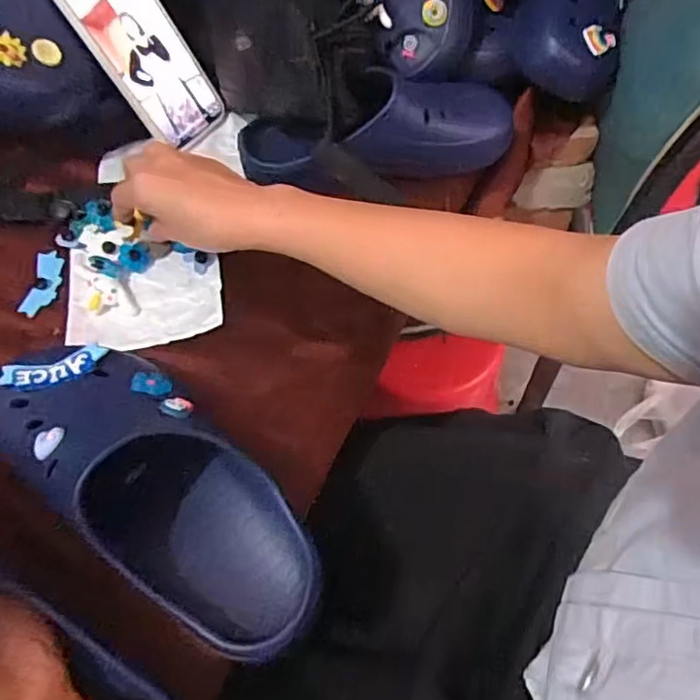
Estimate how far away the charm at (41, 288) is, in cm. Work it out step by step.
Edge pixels: (57, 251), (31, 318)
Physical span ≈ 5.9 cm
Span in pixels = √((57 − 31)² + (318 − 251)²) = 72 px
Focal length ≈ 620 px
Distance = focal length × physical span / span in pixels = 620 × 5.9 / 72 = 50.8 cm
